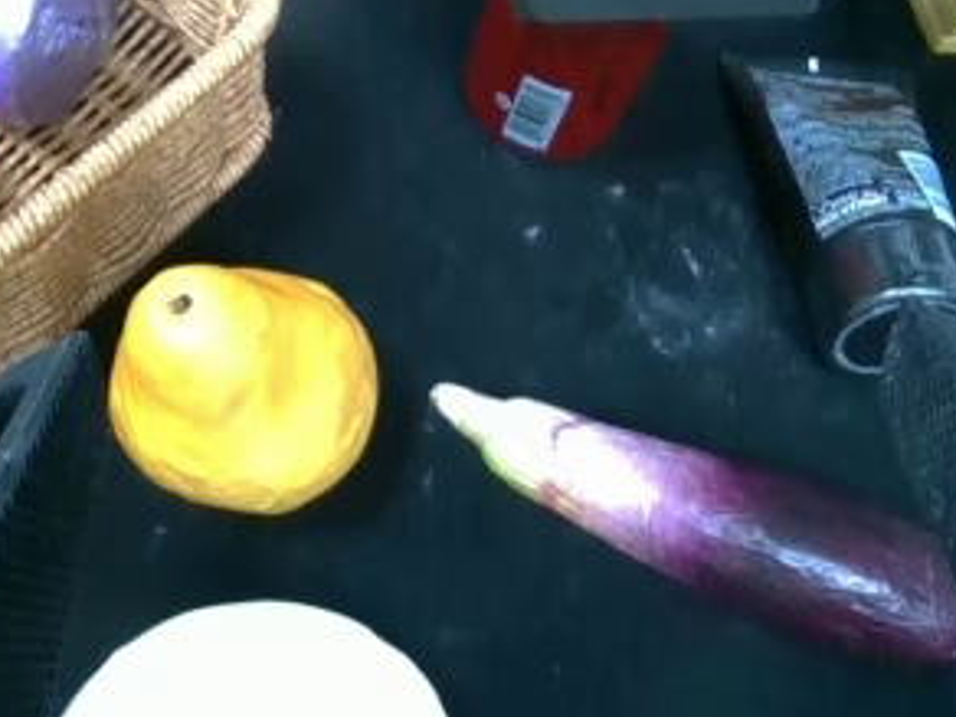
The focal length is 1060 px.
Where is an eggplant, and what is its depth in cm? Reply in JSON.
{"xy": [833, 571], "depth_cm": 29.2}
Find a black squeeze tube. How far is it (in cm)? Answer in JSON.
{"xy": [826, 112], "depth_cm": 37.2}
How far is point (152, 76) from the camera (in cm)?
35.3
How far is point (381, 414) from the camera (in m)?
0.329
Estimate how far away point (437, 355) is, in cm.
33.8
